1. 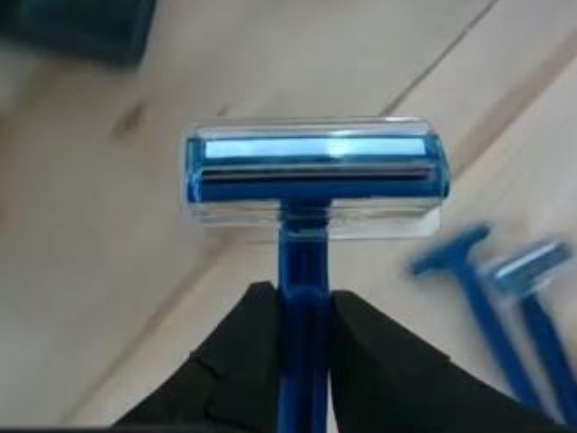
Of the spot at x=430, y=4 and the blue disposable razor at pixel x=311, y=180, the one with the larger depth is the spot at x=430, y=4.
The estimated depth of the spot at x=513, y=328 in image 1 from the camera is twenty-seven centimetres.
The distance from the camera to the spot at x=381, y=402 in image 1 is seven centimetres.
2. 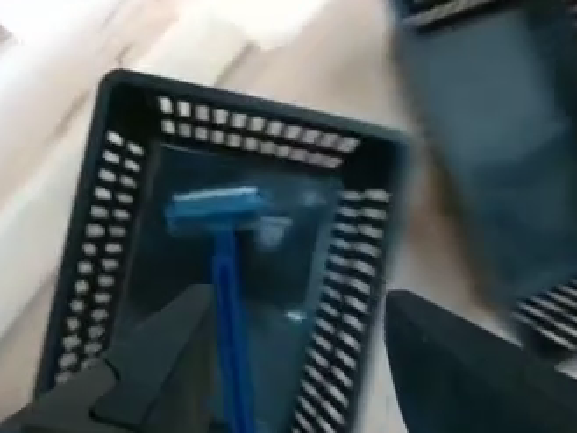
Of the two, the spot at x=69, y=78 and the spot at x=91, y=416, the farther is the spot at x=69, y=78.
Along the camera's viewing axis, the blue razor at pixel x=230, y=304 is twenty-five centimetres out.
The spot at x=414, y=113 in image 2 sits twenty-six centimetres from the camera.
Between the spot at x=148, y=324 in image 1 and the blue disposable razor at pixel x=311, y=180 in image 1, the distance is twenty centimetres.
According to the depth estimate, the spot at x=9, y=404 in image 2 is twenty-four centimetres from the camera.
